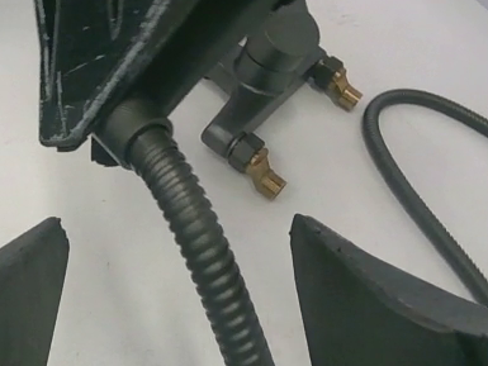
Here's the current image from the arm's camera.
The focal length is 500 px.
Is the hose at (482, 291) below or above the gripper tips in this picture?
below
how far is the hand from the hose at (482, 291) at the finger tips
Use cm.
29.4cm
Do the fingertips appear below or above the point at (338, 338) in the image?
above
